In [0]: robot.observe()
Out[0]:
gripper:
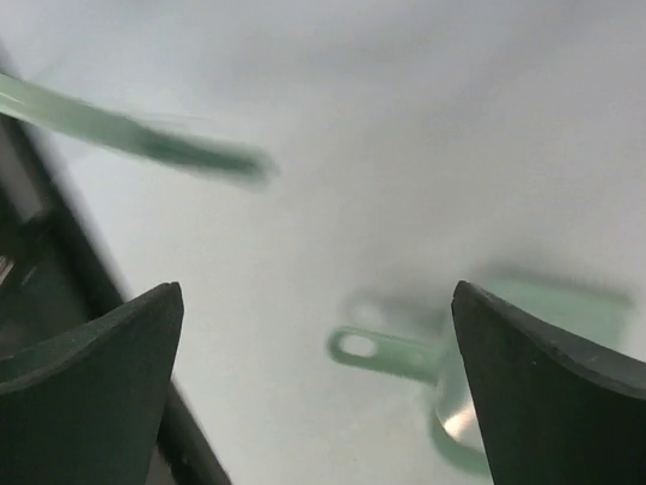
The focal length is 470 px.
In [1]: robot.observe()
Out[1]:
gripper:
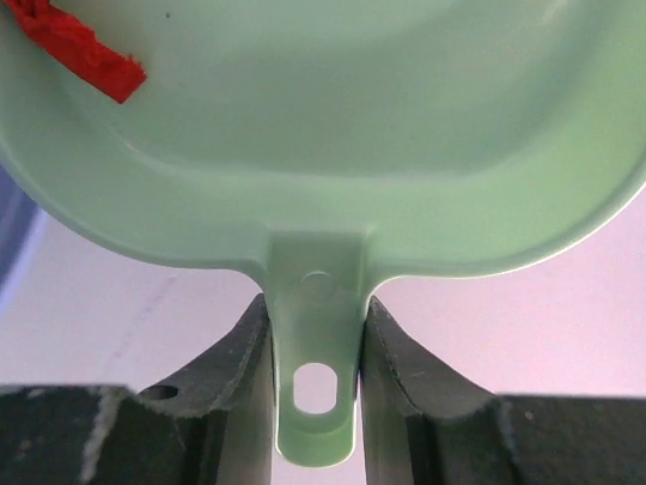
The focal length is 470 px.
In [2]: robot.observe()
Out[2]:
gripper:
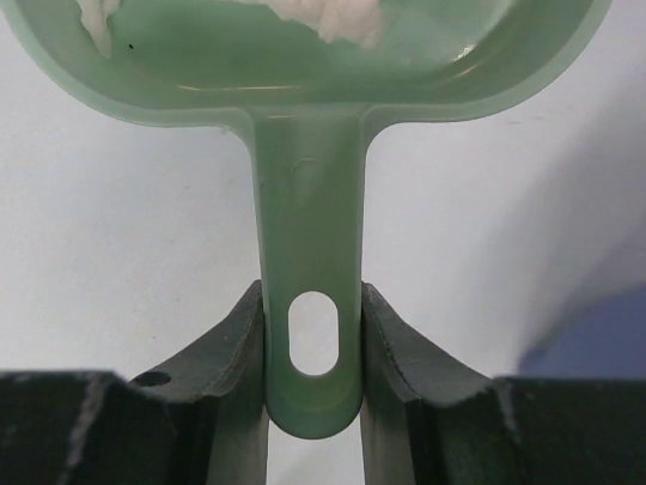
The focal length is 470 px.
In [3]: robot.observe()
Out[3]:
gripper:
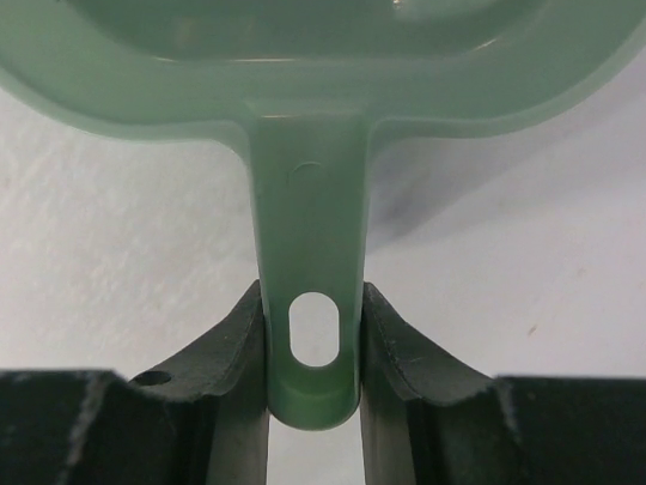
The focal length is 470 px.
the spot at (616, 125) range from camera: 133 mm.
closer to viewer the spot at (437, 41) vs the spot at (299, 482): The spot at (437, 41).
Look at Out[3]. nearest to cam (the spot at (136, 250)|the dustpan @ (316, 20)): The dustpan @ (316, 20).
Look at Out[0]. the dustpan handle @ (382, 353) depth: 361 mm.
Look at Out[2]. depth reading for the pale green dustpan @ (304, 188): 109 mm.
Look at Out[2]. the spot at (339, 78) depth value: 118 mm.
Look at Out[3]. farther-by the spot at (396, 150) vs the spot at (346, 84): 27 mm.
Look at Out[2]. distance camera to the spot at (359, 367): 119 mm.
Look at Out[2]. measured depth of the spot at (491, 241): 362 mm.
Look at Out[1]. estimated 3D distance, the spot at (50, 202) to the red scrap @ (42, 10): 41 mm.
